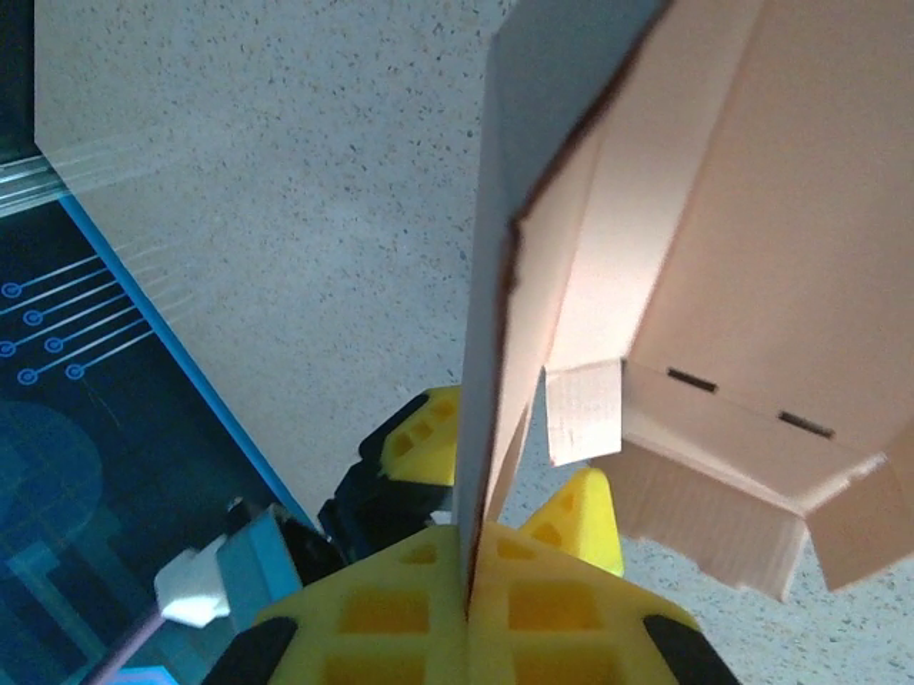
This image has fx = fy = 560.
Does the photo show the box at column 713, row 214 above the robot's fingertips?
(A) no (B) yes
B
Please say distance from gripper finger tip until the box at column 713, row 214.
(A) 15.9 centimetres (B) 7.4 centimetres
A
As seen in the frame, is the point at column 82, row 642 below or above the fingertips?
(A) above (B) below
B
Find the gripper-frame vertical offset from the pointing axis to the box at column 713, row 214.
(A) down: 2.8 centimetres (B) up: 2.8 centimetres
B
